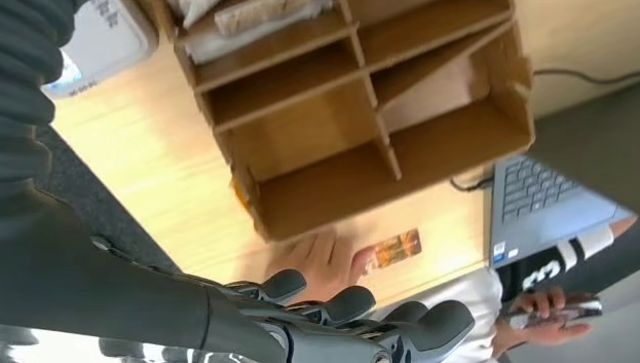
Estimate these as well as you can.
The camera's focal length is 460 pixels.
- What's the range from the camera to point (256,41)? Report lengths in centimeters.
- Approximately 29 centimeters
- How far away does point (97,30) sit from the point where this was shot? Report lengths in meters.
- Approximately 0.30 meters
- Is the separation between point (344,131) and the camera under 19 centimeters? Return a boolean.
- False
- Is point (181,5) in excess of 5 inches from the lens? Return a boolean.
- True
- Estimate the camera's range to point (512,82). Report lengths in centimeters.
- Approximately 32 centimeters
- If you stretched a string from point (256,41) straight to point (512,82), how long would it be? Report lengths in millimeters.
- Approximately 177 millimeters
